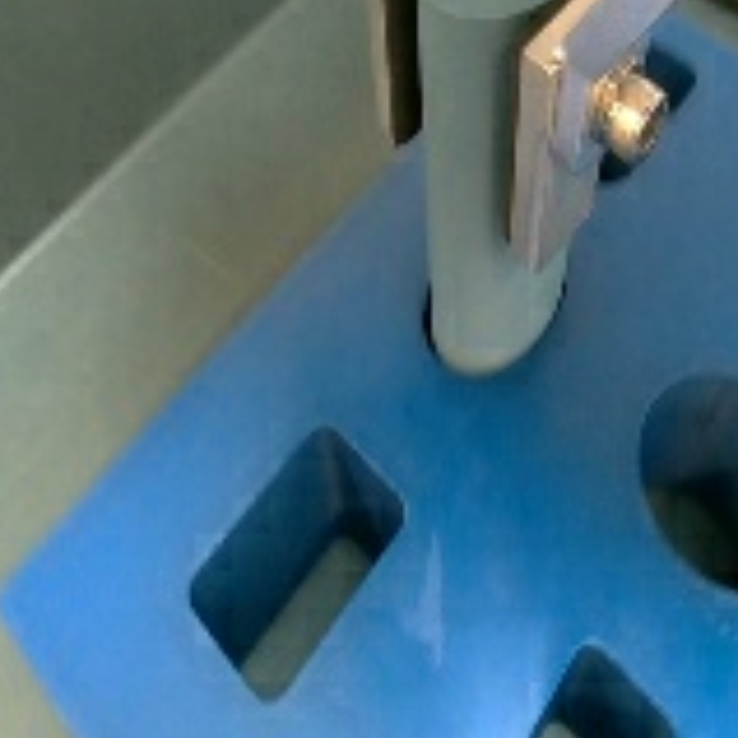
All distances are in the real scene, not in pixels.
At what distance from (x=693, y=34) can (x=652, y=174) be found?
54 millimetres

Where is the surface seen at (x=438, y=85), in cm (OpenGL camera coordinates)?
(1.2, 3.7, -12.5)

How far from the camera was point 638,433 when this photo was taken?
168mm

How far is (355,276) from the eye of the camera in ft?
0.635

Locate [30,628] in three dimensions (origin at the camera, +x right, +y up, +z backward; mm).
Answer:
(-70, -40, -160)

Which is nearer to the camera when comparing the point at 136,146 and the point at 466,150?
the point at 466,150

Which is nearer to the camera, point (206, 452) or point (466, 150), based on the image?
point (466, 150)

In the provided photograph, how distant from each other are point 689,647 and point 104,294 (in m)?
0.206

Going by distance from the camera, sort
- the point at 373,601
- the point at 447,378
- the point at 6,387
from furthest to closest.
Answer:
the point at 6,387 → the point at 447,378 → the point at 373,601

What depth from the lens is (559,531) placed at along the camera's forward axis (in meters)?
0.159

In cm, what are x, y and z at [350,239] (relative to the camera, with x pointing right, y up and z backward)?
(-0.5, 2.7, -19.9)

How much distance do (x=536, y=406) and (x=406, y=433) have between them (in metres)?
0.032

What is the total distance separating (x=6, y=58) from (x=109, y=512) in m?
0.145

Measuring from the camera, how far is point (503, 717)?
14.5cm

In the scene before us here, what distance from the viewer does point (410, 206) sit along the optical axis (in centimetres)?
20.2

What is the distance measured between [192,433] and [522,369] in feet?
0.263

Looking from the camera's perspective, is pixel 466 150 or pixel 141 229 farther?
pixel 141 229

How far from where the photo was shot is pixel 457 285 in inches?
6.31

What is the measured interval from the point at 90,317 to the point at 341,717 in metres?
0.157

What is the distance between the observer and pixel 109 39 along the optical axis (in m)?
0.272

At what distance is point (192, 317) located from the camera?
255 mm

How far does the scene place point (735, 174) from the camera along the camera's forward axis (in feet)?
0.656

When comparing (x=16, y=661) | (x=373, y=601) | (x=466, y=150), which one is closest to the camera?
(x=466, y=150)
